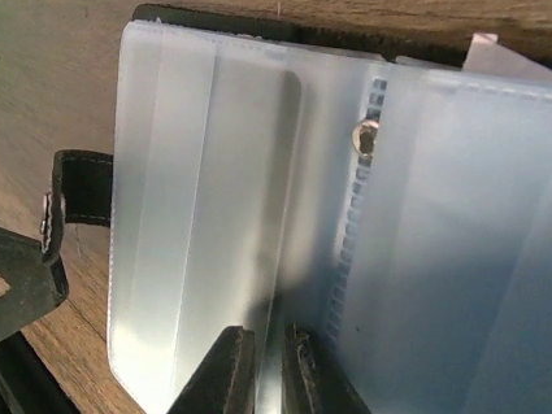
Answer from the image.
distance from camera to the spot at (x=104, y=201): 12.8 cm
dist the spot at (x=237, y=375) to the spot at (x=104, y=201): 7.1 cm
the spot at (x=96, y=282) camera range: 17.1 cm
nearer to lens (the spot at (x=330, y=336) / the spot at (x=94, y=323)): the spot at (x=330, y=336)
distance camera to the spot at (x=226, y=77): 9.2 cm
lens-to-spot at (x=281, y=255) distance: 9.0 cm
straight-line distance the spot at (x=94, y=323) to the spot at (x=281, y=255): 11.3 cm
